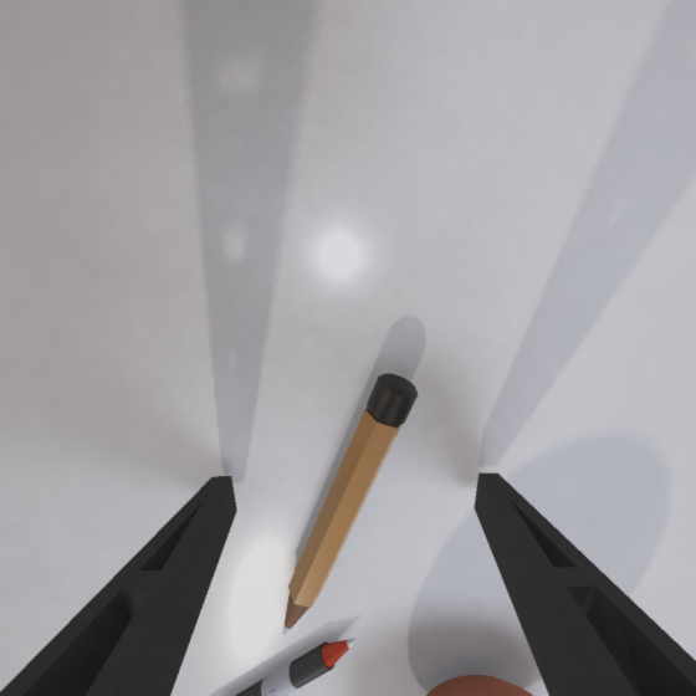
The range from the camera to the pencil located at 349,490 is 8.1 centimeters.
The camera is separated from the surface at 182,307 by 7.5 centimeters.
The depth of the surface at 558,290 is 7.5 centimeters.
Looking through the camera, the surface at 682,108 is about 6.4 centimeters away.
